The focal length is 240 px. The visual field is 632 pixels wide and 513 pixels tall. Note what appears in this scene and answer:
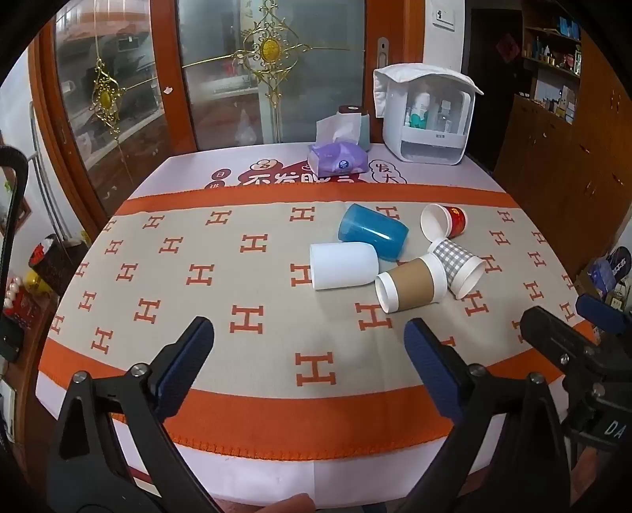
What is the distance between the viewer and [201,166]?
0.686m

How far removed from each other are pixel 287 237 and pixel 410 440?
37.9 cm

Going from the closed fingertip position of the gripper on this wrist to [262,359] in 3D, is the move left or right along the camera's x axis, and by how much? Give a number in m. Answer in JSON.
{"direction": "left", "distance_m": 0.061}

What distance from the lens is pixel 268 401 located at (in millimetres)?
245

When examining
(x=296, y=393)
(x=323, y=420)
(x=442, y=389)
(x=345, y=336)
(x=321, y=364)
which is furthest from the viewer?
(x=345, y=336)

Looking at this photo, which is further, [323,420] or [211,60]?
[211,60]

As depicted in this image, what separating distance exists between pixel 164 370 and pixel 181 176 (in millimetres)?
725

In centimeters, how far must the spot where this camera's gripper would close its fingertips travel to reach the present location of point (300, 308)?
21.5

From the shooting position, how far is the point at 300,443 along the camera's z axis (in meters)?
0.208

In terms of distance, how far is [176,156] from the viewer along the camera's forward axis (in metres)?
0.781

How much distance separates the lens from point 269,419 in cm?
22.9

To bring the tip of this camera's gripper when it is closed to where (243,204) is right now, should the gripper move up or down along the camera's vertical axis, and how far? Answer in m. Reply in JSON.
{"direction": "up", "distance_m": 0.135}

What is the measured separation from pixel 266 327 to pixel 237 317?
0.151ft

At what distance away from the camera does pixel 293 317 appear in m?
0.329

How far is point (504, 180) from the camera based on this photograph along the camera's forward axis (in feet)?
5.839

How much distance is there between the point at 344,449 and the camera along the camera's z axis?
0.658 feet

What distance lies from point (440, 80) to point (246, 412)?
858mm

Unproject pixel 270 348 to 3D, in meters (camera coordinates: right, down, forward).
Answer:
(-0.052, 0.130, 0.296)

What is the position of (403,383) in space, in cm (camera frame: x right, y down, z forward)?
(11.6, 16.9, 25.4)

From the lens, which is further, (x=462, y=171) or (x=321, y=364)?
(x=462, y=171)

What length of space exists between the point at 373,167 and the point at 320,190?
0.661 feet

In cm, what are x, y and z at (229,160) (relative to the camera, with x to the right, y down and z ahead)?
(-25.6, -27.9, 70.3)

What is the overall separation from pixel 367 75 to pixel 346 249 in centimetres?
67.1

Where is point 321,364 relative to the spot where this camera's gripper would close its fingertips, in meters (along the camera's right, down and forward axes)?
(0.014, 0.110, 0.150)

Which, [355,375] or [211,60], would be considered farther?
[211,60]

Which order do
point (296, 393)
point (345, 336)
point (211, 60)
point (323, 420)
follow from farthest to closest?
point (211, 60), point (345, 336), point (296, 393), point (323, 420)

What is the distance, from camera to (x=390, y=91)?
59.0cm
